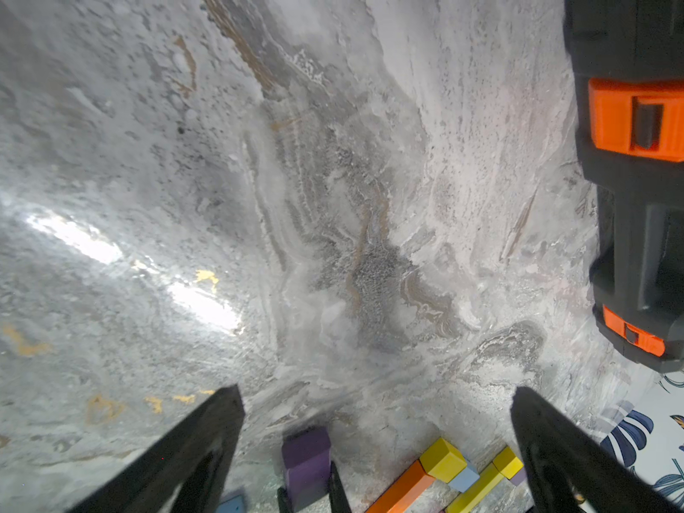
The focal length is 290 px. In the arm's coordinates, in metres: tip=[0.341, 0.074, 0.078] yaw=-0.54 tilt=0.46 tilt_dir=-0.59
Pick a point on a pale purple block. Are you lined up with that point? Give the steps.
Pale purple block: at (307, 451)
Going straight down, the gripper lands at: (317, 286)
Offset right in the image ≈ -0.021 m
Offset up in the image ≈ -0.113 m
Image right, in the arm's axes = (cos(yaw), sin(yaw)) = (cos(-0.54), sin(-0.54)) = (0.858, -0.514)
Image up, in the arm's axes = (-sin(yaw), cos(yaw)) = (0.514, 0.858)
Move = offset right · image right + offset up · image up = -0.021 · (0.858, -0.514) + (-0.113) · (0.514, 0.858) = (-0.076, -0.086) m
Target = tip + move = (0.341, 0.074) + (-0.076, -0.086) = (0.265, -0.012) m
Distance to move = √((-0.076)² + (-0.086)²) = 0.115 m
Lined up (within 0.02 m)? 0.115 ≥ 0.02, so no
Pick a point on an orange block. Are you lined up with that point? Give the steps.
Orange block: at (412, 483)
Going straight down, the gripper lands at: (317, 286)
Offset right in the image ≈ 0.067 m
Offset up in the image ≈ -0.236 m
Image right, in the arm's axes = (cos(yaw), sin(yaw)) = (cos(-0.54), sin(-0.54)) = (0.858, -0.514)
Image up, in the arm's axes = (-sin(yaw), cos(yaw)) = (0.514, 0.858)
Move = offset right · image right + offset up · image up = 0.067 · (0.858, -0.514) + (-0.236) · (0.514, 0.858) = (-0.064, -0.237) m
Target = tip + move = (0.341, 0.074) + (-0.064, -0.237) = (0.277, -0.163) m
Distance to move = √((-0.064)² + (-0.237)²) = 0.245 m
Lined up (within 0.02 m)? 0.245 ≥ 0.02, so no
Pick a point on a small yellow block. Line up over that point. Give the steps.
Small yellow block: at (443, 462)
Going straight down, the gripper lands at: (317, 286)
Offset right in the image ≈ 0.100 m
Offset up in the image ≈ -0.223 m
Image right, in the arm's axes = (cos(yaw), sin(yaw)) = (cos(-0.54), sin(-0.54)) = (0.858, -0.514)
Image up, in the arm's axes = (-sin(yaw), cos(yaw)) = (0.514, 0.858)
Move = offset right · image right + offset up · image up = 0.100 · (0.858, -0.514) + (-0.223) · (0.514, 0.858) = (-0.029, -0.243) m
Target = tip + move = (0.341, 0.074) + (-0.029, -0.243) = (0.312, -0.169) m
Distance to move = √((-0.029)² + (-0.243)²) = 0.245 m
Lined up to begin with (within 0.02 m)? 0.245 ≥ 0.02, so no
